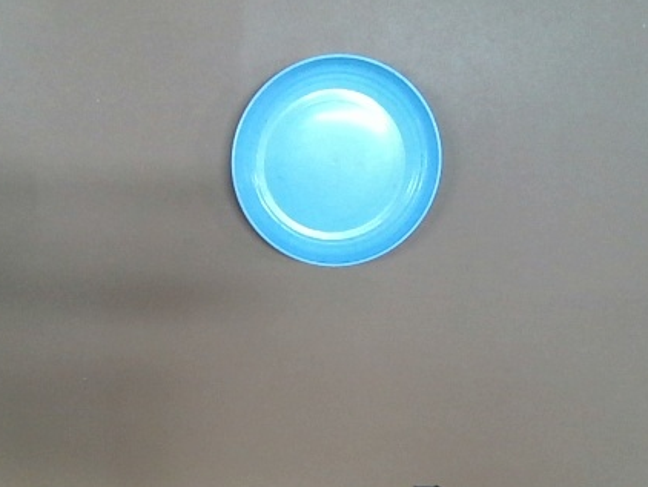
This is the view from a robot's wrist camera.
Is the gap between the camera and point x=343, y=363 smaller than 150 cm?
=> yes
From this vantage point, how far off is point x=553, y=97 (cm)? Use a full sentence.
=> Along the camera's viewing axis, point x=553, y=97 is 58.8 cm out.
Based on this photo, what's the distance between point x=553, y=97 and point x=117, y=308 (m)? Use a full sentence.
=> Point x=553, y=97 and point x=117, y=308 sit about 0.482 m from each other.
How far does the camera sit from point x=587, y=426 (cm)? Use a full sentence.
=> Looking through the camera, point x=587, y=426 is about 66.6 cm away.
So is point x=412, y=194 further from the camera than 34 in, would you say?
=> no
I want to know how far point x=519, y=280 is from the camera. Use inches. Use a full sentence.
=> The depth of point x=519, y=280 is 24.6 in.
